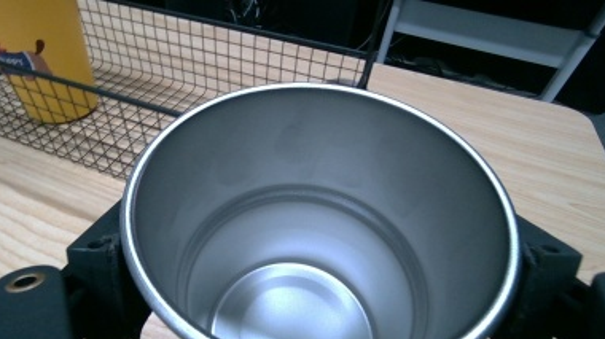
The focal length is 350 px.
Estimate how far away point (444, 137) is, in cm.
8.6
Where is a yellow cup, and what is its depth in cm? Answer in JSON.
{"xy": [29, 29], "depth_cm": 24.2}
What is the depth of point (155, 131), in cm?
30.2
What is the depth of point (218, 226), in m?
0.108
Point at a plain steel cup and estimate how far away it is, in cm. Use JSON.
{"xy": [320, 237], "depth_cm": 12.5}
